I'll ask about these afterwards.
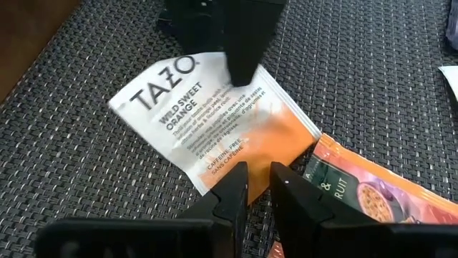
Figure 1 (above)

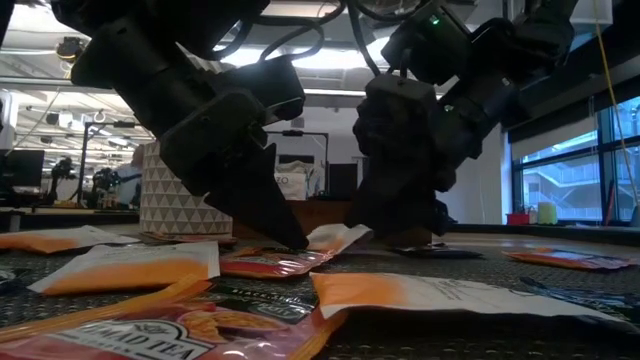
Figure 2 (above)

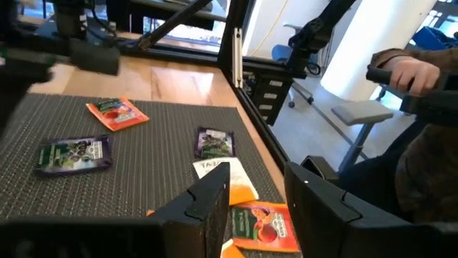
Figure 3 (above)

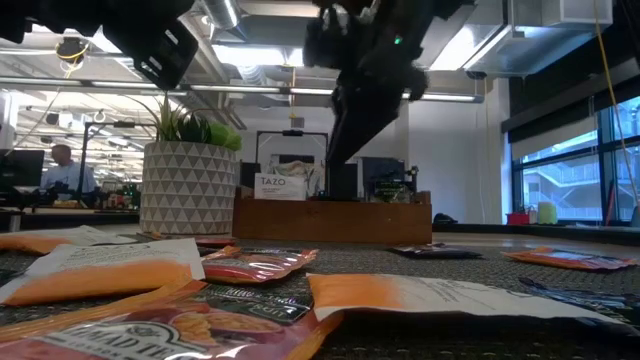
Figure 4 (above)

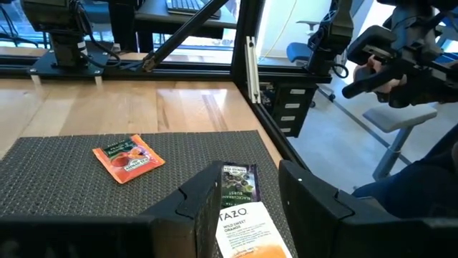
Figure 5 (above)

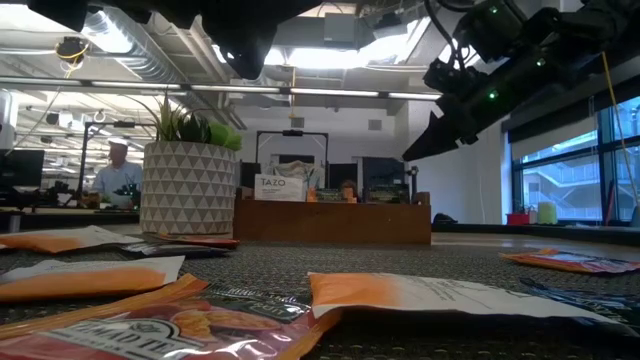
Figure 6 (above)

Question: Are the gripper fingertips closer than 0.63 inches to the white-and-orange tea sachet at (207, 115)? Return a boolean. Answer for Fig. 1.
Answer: False

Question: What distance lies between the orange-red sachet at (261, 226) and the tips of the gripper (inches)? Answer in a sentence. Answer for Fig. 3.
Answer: The gap is 7.5 inches.

